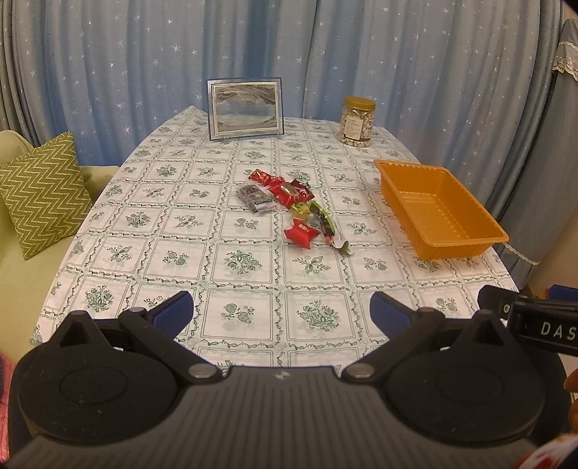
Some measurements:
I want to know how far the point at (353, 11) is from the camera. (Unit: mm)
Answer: 721
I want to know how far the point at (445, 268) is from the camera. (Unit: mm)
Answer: 397
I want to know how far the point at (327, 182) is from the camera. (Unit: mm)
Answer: 582
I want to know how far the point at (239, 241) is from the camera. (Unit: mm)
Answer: 420
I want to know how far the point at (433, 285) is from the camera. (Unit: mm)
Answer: 368
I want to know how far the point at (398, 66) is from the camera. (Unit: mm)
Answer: 832
